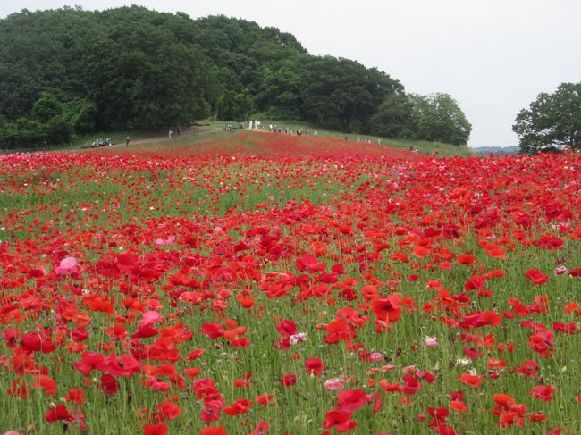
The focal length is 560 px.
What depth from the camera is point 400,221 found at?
728 cm

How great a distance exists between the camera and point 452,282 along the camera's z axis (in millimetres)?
4590

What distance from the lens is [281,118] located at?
7950cm

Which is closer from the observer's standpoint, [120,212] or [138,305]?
[138,305]

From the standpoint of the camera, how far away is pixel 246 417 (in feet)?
8.37

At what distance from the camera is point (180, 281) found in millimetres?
3387

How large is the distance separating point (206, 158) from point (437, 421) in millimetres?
22743

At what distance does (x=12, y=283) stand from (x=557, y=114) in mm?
54475

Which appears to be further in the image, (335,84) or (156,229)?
(335,84)

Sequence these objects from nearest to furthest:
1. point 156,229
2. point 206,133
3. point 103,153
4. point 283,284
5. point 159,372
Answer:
point 159,372 < point 283,284 < point 156,229 < point 103,153 < point 206,133

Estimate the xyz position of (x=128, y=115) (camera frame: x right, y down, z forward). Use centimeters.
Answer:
(-1492, -937, 5156)

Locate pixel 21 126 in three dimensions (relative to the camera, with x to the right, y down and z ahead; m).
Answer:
(-26.57, -8.99, 55.28)

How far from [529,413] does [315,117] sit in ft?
253

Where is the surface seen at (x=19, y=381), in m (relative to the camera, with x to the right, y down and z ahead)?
(-1.39, 0.84, 2.87)

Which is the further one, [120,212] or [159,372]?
[120,212]

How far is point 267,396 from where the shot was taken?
7.66 feet

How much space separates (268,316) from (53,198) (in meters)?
14.6

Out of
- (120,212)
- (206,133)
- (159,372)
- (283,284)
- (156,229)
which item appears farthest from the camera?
(206,133)

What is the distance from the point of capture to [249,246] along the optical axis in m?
5.23

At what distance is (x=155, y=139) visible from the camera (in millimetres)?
46656

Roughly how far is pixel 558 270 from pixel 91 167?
18.5m

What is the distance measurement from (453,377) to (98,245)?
5.62 m

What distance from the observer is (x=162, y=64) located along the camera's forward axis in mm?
49438
